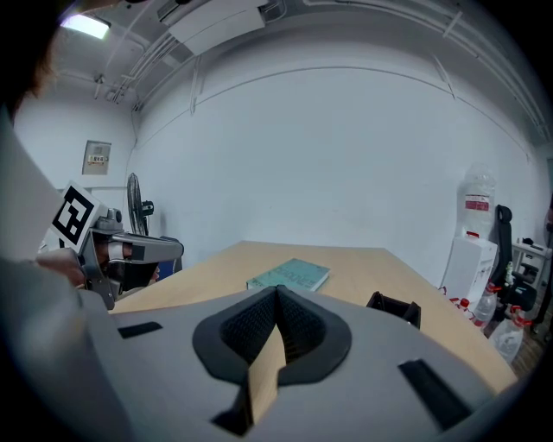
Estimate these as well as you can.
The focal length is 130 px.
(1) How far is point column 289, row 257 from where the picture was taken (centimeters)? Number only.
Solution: 64.6
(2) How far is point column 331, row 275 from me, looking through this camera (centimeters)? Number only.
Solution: 45.5
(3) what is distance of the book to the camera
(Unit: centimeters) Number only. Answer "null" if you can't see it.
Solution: 42.1
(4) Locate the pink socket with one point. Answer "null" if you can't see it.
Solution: null
